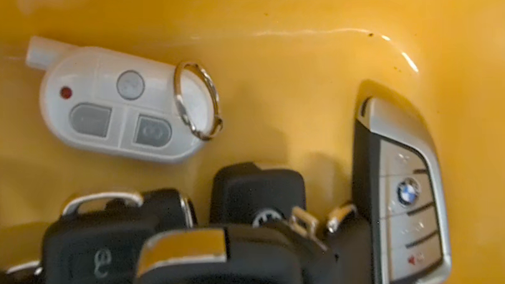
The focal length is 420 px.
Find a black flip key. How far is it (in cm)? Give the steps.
Pixel: (259, 195)
Endpoints: (212, 192), (305, 197)
Size in the image = sqrt((305 - 212)^2 + (197 - 192)^2) = 93 px
Actual size: about 3.1 cm
Depth = focal length * actual size / size in the image = 420 * 3.1 / 93 = 14.0 cm
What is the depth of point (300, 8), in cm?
13.6
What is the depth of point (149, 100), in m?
0.124
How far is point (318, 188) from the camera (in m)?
0.159
